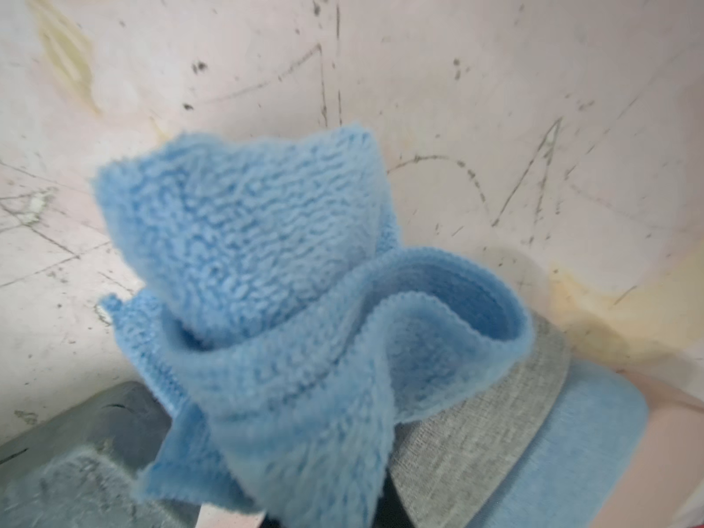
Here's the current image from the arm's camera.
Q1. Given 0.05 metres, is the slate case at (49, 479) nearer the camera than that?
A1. No

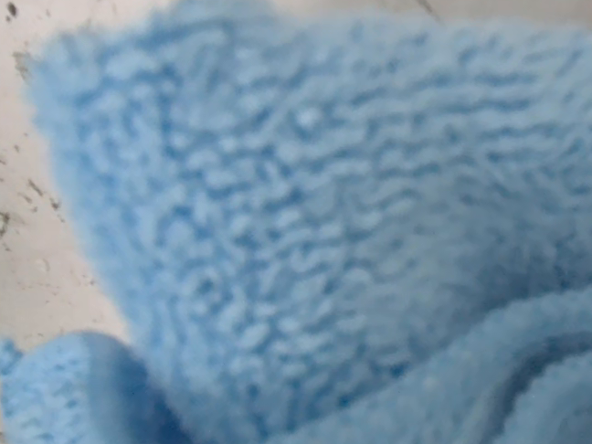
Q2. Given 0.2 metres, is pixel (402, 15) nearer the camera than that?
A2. Yes

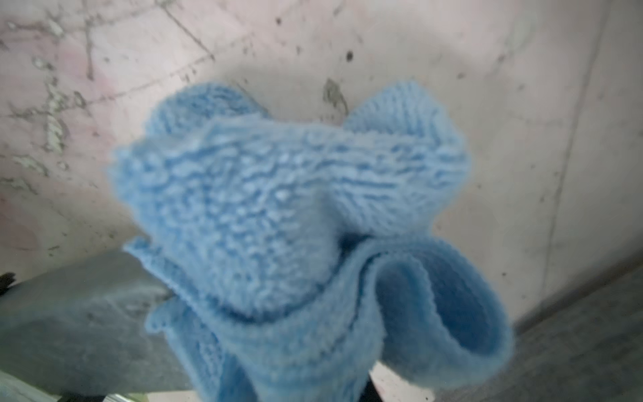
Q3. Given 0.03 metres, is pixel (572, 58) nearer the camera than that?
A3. No

